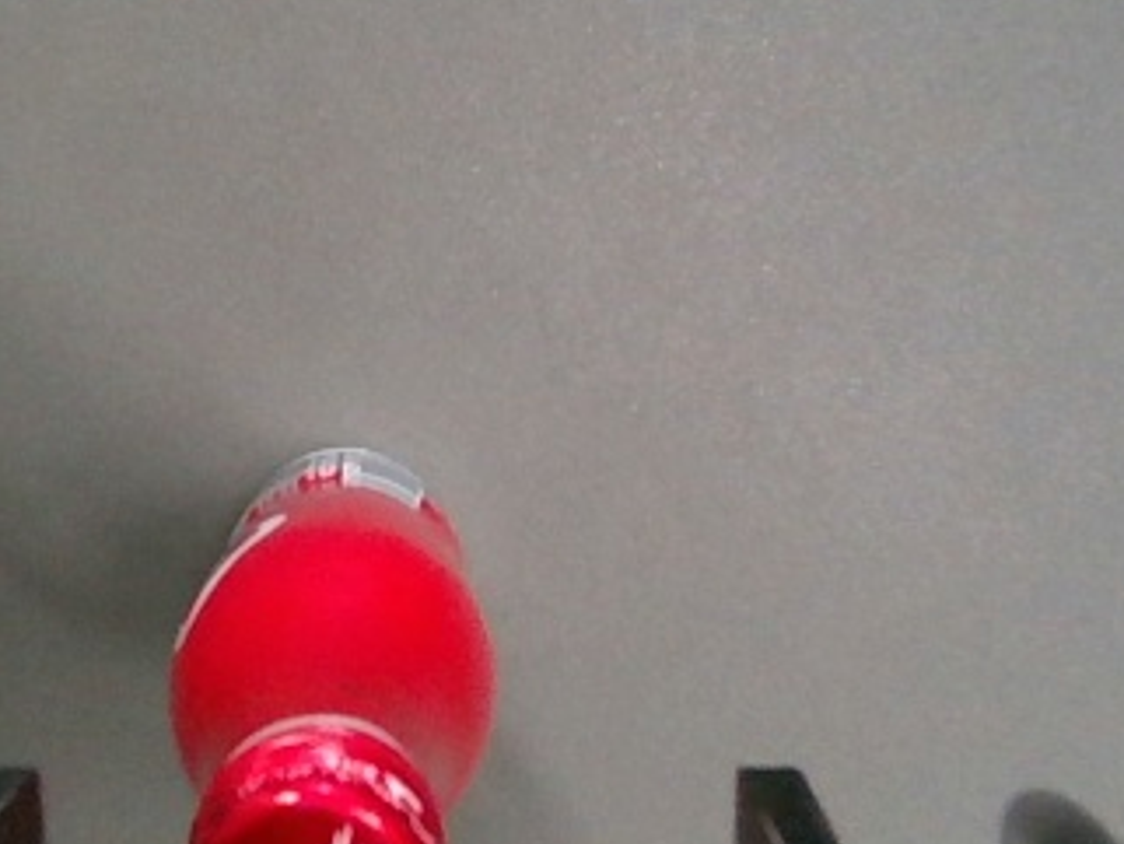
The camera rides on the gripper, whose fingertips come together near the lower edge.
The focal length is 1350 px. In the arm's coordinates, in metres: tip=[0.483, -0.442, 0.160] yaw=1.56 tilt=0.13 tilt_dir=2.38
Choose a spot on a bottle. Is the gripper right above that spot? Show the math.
Bottle: at (330, 709)
Spot straight below the gripper: (372, 805)
Offset right in the picture ≈ -0.004 m
Offset up in the picture ≈ 0.010 m
Picture right, in the arm's axes = (cos(yaw), sin(yaw)) = (cos(1.56), sin(1.56)) = (0.011, 1.000)
Picture up, in the arm's axes = (-sin(yaw), cos(yaw)) = (-1.000, 0.011)
Move = offset right · picture right + offset up · picture up = -0.004 · (0.011, 1.000) + 0.010 · (-1.000, 0.011) = (-0.010, -0.004) m
Target = tip + move = (0.483, -0.442) + (-0.010, -0.004) = (0.473, -0.446) m
Distance to move = √((-0.010)² + (-0.004)²) = 0.011 m
Lined up (within 0.02 m)? 0.011 < 0.02, so yes
